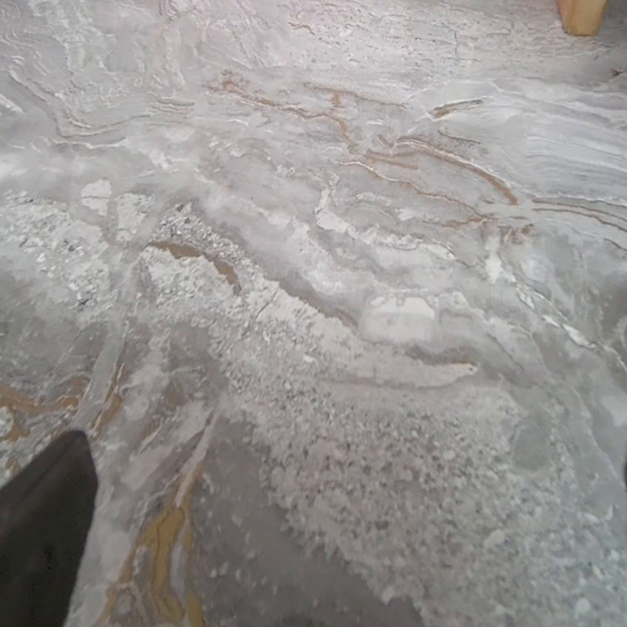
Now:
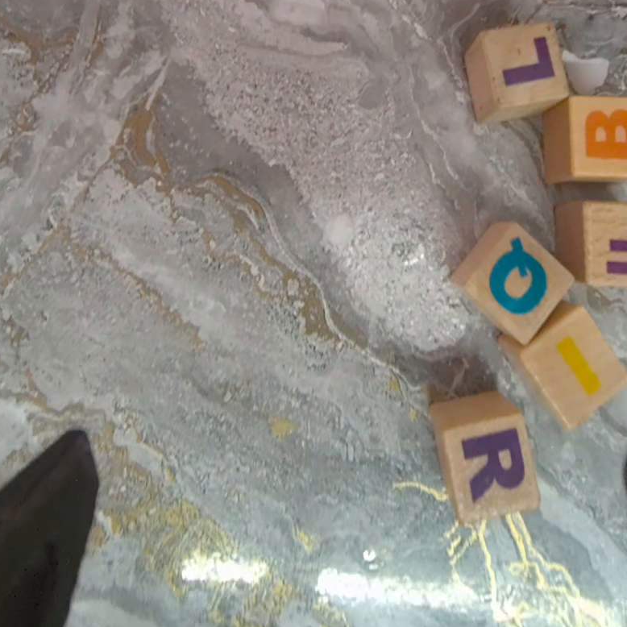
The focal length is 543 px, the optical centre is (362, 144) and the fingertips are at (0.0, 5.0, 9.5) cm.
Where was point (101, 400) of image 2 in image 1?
out of view
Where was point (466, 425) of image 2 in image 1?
out of view
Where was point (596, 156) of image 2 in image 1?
out of view
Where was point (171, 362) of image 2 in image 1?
out of view
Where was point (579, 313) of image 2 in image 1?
out of view
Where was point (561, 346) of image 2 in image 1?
out of view
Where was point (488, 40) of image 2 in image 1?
out of view
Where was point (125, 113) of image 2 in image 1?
[141, 516]
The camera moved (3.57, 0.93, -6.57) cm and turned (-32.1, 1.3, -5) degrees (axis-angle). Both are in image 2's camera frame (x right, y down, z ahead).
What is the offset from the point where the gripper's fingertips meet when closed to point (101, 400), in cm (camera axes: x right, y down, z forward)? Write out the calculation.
Match in image 1: out of view, so can't triangulate
Depth by eye ≈ 21.3 cm
Right of the camera ≈ -10.3 cm
Down from the camera ≈ 9.4 cm
From the fingertips = (right, down, depth) - fingertips = (-10.3, 9.4, 21.3) - (0.0, 5.0, 9.5) = (-10.3, 4.4, 11.8) cm
Between the fingers? no
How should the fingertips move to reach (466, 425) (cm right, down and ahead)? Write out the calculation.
Match in image 1: out of view, so can't triangulate
Depth by eye ≈ 18.9 cm
Right of the camera ≈ 3.6 cm
Down from the camera ≈ 9.2 cm
From the fingertips = (right, down, depth) - fingertips = (3.6, 9.2, 18.9) - (0.0, 5.0, 9.5) = (3.6, 4.2, 9.4) cm
Between the fingers? no
